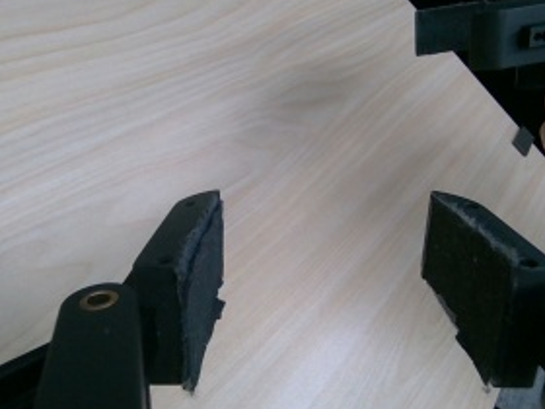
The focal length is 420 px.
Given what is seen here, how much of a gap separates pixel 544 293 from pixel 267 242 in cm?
20.0

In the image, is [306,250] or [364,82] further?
[364,82]

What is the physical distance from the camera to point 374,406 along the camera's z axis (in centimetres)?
24.6

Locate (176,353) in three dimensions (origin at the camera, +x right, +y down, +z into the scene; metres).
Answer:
(-0.016, 0.025, 0.073)

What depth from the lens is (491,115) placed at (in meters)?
0.458

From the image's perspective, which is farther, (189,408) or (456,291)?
(189,408)

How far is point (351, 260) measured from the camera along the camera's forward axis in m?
0.284

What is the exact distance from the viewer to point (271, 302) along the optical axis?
24.4 centimetres

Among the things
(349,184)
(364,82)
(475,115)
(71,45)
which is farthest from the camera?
(475,115)

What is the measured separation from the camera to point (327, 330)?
0.253m

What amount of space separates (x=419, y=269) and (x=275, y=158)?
134 millimetres

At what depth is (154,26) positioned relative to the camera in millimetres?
291

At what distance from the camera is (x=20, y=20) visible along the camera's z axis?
247 mm

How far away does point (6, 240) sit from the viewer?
0.198 meters

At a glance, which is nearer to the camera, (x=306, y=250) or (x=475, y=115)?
(x=306, y=250)

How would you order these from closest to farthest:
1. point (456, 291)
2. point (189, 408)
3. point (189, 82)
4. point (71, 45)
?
point (456, 291) < point (189, 408) < point (71, 45) < point (189, 82)

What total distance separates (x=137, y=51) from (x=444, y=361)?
290 mm

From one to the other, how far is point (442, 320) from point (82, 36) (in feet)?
1.000

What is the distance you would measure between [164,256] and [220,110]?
8.89 inches

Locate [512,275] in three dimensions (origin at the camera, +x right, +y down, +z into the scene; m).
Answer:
(0.039, 0.011, 0.067)

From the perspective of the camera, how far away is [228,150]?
0.904 feet

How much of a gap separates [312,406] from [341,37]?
1.019 ft

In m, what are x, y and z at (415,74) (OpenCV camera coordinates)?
(0.145, -0.131, 0.420)
